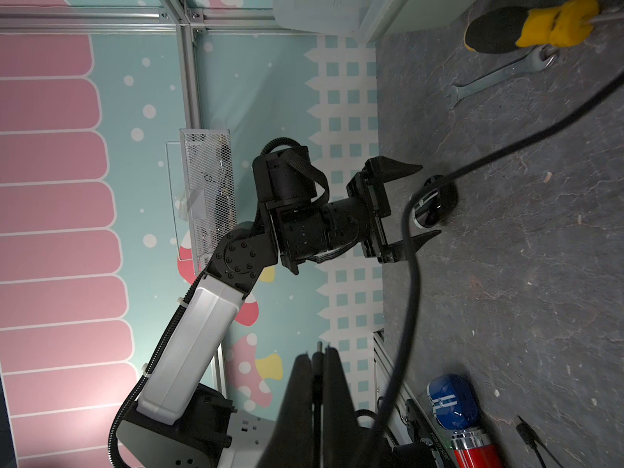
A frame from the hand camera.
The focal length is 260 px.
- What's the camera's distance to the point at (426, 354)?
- About 44.2 centimeters.
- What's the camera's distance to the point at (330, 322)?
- About 71.3 centimeters.
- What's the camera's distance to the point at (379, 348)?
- About 69.2 centimeters.
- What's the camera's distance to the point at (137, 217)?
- About 63.2 centimeters.
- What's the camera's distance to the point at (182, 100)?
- About 57.9 centimeters.
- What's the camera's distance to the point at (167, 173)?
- About 62.3 centimeters.
